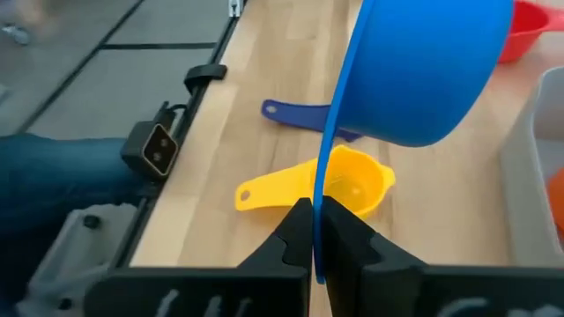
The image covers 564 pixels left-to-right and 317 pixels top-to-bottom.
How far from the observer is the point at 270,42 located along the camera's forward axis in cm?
43.2

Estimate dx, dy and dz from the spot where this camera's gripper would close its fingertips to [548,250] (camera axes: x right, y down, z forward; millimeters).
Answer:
(150, 36, 63)

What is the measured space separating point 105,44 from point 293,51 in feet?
7.786

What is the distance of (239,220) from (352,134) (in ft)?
0.481

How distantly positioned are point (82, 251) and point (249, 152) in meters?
1.235

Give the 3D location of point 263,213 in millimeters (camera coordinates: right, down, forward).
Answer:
(-19, 50, 269)

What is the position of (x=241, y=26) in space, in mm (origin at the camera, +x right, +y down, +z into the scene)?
(-70, -221, 470)

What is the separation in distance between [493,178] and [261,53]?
327 millimetres

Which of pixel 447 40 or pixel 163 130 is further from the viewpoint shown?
pixel 163 130

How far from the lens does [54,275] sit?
3.610ft

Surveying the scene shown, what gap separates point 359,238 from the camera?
71 mm

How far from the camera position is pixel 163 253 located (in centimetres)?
25.9

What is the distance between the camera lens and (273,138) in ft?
1.054

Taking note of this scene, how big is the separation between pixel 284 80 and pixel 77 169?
1.406ft

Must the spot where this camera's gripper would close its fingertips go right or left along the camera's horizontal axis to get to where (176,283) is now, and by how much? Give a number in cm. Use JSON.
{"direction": "left", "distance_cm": 2.4}

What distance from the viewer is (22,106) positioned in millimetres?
1851

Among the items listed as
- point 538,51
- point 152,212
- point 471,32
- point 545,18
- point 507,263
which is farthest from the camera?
point 538,51

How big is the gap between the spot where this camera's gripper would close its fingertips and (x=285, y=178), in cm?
14.3

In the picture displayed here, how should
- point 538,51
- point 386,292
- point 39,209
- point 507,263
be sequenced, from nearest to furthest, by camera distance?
point 386,292, point 507,263, point 538,51, point 39,209

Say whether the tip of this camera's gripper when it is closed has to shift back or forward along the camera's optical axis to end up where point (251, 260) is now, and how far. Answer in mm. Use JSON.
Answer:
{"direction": "back", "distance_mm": 48}

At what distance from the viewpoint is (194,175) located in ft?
1.002

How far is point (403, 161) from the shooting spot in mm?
282

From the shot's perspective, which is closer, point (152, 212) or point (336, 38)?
point (152, 212)

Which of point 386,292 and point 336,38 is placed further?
point 336,38

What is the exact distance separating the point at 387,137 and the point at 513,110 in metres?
0.276

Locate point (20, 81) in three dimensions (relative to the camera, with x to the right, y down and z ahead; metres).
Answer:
(-1.892, -0.567, 2.036)

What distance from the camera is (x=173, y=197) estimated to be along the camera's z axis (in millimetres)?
293
